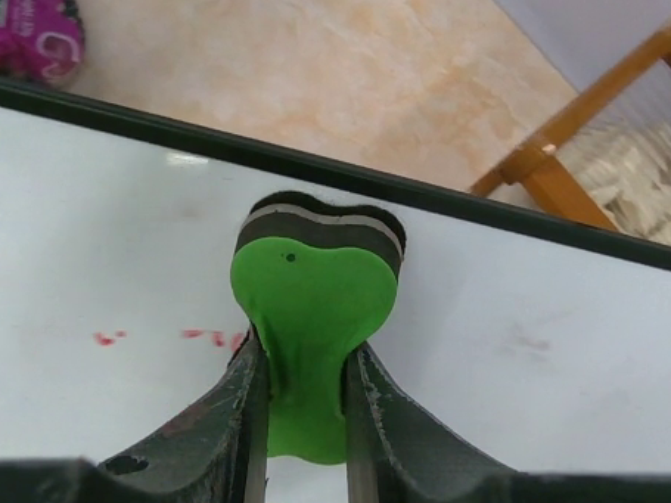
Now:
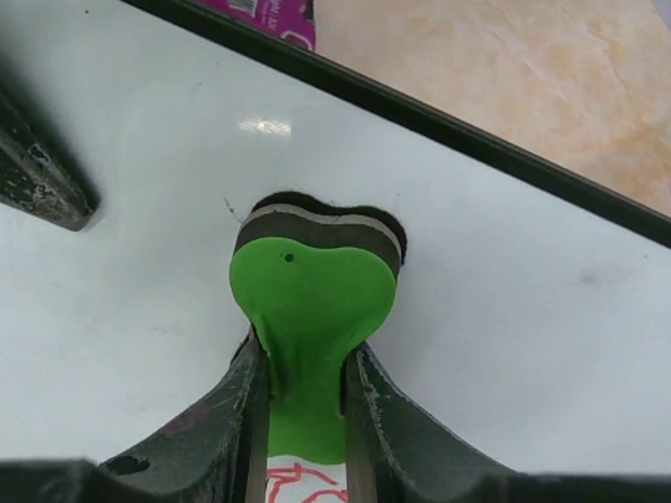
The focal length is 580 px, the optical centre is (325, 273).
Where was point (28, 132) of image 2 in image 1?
out of view
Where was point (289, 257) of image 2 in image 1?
moved
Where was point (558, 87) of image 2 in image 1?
[364, 45]
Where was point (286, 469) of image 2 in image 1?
hidden
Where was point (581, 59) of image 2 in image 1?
[384, 14]
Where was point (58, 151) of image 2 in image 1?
moved
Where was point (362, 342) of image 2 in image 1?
on the gripper
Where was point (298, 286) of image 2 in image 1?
moved
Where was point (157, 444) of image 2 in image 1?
on the gripper
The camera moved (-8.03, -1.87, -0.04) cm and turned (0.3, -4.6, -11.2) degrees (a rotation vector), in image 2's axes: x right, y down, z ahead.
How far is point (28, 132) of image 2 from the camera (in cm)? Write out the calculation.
Match in image 1: out of view, so can't triangulate
Estimated depth ~ 12.3 cm
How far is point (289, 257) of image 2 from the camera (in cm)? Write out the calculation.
Match in image 1: it moved, so can't triangulate
Estimated depth ~ 12.2 cm
